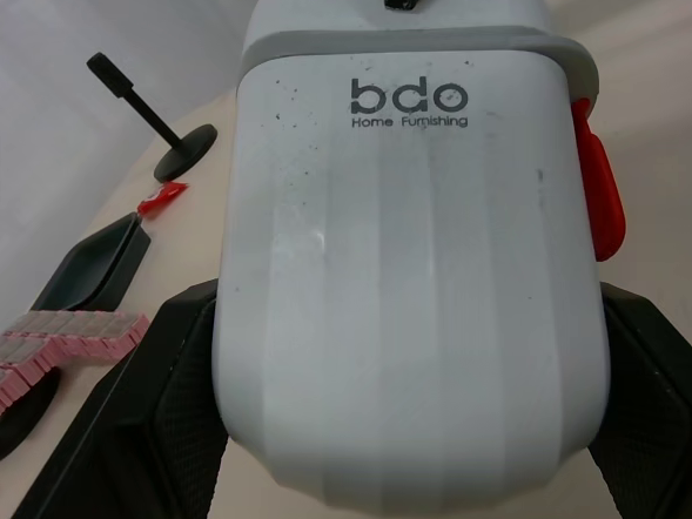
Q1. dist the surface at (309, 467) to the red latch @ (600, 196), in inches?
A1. Approximately 2.8 inches.

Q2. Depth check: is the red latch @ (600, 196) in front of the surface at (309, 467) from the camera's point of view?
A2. No.

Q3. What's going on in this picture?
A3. A white plastic container with a red part on its side sits between two black gripper fingers above a pale surface, with a black stand, a dark tray and a pink compartmented item off to the left.

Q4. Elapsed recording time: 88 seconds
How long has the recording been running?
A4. 88 seconds

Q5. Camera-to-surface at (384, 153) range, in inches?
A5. Somewhere near 2.9 inches.

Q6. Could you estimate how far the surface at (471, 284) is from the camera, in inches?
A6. Estimated at 2.5 inches.

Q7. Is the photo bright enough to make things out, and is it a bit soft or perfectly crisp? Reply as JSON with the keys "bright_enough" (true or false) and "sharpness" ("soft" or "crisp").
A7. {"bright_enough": true, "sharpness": "soft"}

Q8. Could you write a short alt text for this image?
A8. A white ribbed container seen up close between black gripper jaws, with a few small items on a pale surface behind it.

